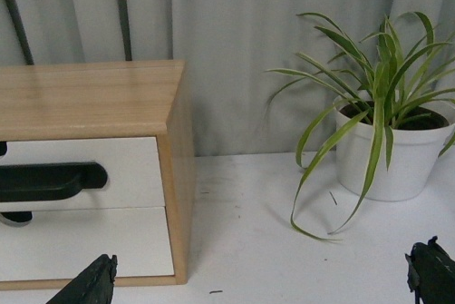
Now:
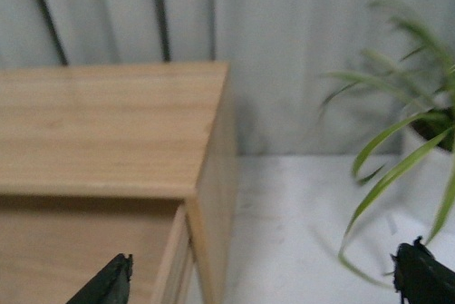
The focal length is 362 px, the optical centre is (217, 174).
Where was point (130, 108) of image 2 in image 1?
[101, 86]
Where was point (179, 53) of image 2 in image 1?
[141, 57]
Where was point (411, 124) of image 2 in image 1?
[340, 111]
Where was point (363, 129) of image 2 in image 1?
[303, 125]
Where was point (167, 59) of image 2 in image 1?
[129, 60]
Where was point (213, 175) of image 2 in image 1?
[177, 134]
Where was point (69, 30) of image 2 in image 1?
[38, 33]
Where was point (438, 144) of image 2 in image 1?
[361, 120]
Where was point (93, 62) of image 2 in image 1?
[59, 65]
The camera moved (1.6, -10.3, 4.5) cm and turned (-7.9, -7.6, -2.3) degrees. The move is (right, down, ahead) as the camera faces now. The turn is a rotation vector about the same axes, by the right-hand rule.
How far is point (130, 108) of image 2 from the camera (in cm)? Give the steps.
In image 1: (101, 86)
Lens distortion: small
Corrected for the turn = (101, 86) rotated by (7.9, 7.6, 2.3) degrees = (153, 31)
Disparity in y = 31 - 108 = -77 px
Pixels from centre = 31 - 174 = -143 px
Depth = (focal length · move down - pixels from centre · move ahead) / disparity = (362 · (-10.3) - (-143) · 4.5) / (-77) = (-3728.6 - (-643.5)) / (-77) = -3085.1 / (-77) = 40.1 cm
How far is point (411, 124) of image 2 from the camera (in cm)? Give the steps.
In image 1: (340, 111)
Lens distortion: small
Corrected for the turn = (340, 111) rotated by (7.9, 7.6, 2.3) degrees = (406, 59)
Disparity in y = 59 - 124 = -65 px
Pixels from centre = 59 - 174 = -115 px
Depth = (focal length · move down - pixels from centre · move ahead) / disparity = (362 · (-10.3) - (-115) · 4.5) / (-65) = (-3728.6 - (-517.5)) / (-65) = -3211.1 / (-65) = 49.4 cm
